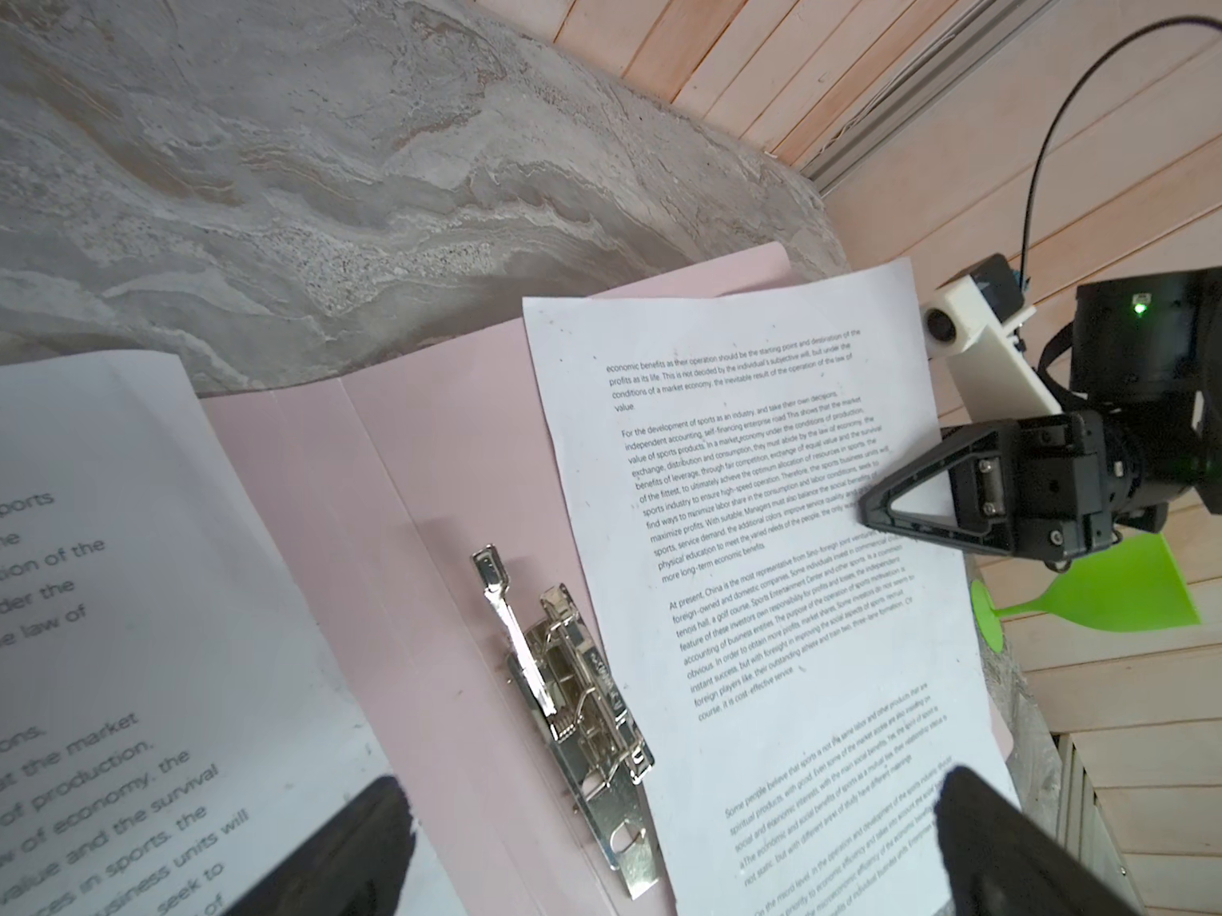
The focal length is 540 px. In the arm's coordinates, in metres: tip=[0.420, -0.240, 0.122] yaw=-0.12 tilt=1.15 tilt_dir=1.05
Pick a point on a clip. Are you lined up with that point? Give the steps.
Clip: pixel (556, 664)
Going straight down, the gripper lands at: (435, 818)
Error right in the image ≈ 0.029 m
Error up in the image ≈ 0.045 m
Image right, in the arm's axes = (cos(yaw), sin(yaw)) = (cos(-0.12), sin(-0.12)) = (0.993, -0.120)
Image up, in the arm's axes = (-sin(yaw), cos(yaw)) = (0.120, 0.993)
Move = error right × image right + error up × image up = 0.029 × (0.993, -0.120) + 0.045 × (0.120, 0.993) = (0.034, 0.041) m
Target = tip + move = (0.420, -0.240) + (0.034, 0.041) = (0.454, -0.199) m
Length of the move = √(0.034² + 0.041²) = 0.053 m
Lined up (within 0.02 m)? 0.053 ≥ 0.02, so no
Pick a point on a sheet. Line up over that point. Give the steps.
Sheet: pixel (146, 744)
Going straight down, the gripper lands at: (435, 818)
Error right in the image ≈ -0.071 m
Error up in the image ≈ 0.015 m
Image right, in the arm's axes = (cos(yaw), sin(yaw)) = (cos(-0.12), sin(-0.12)) = (0.993, -0.120)
Image up, in the arm's axes = (-sin(yaw), cos(yaw)) = (0.120, 0.993)
Move = error right × image right + error up × image up = -0.071 × (0.993, -0.120) + 0.015 × (0.120, 0.993) = (-0.069, 0.023) m
Target = tip + move = (0.420, -0.240) + (-0.069, 0.023) = (0.351, -0.217) m
Length of the move = √((-0.069)² + 0.023²) = 0.073 m
Already lined up (within 0.02 m)? 0.073 ≥ 0.02, so no
